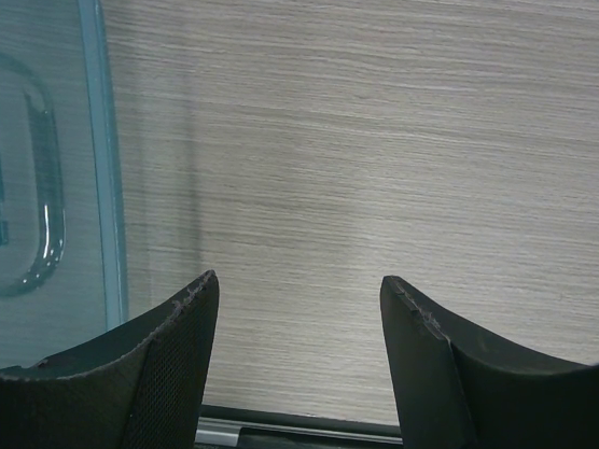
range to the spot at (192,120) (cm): 31.4
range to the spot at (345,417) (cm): 32.3
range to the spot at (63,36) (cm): 31.3
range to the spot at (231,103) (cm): 31.3
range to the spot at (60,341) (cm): 32.6
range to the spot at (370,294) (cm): 31.7
